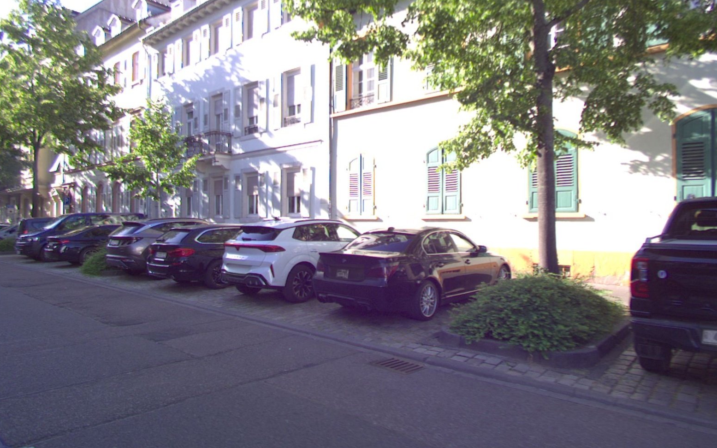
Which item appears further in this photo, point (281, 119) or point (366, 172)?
point (281, 119)

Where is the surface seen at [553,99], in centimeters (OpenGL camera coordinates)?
(292, 181, -687)

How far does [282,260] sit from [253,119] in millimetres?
12868

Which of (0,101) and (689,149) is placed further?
(0,101)

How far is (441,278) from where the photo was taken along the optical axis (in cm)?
759

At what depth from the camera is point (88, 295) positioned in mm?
9722

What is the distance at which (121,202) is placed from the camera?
92.0ft

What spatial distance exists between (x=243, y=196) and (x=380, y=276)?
1451cm

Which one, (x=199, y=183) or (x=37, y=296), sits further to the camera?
(x=199, y=183)

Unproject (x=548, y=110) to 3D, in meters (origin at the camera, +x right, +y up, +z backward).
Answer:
(2.83, 1.64, -6.82)

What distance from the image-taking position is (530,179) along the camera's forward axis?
1182 centimetres

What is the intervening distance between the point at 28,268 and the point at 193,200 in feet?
26.3

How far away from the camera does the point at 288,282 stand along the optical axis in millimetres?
8544

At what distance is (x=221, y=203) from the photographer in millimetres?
21525

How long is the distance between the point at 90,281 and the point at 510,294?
1047 cm

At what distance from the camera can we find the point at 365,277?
682 cm

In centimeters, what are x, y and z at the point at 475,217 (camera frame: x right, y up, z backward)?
(326, 17, -1288)

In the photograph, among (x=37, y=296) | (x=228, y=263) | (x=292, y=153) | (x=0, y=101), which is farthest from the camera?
(x=0, y=101)

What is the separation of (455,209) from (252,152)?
984cm

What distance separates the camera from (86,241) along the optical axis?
51.7ft

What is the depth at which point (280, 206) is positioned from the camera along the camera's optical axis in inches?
724

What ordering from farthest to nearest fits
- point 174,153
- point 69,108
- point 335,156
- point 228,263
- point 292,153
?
point 69,108, point 292,153, point 335,156, point 174,153, point 228,263

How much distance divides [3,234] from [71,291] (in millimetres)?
19122
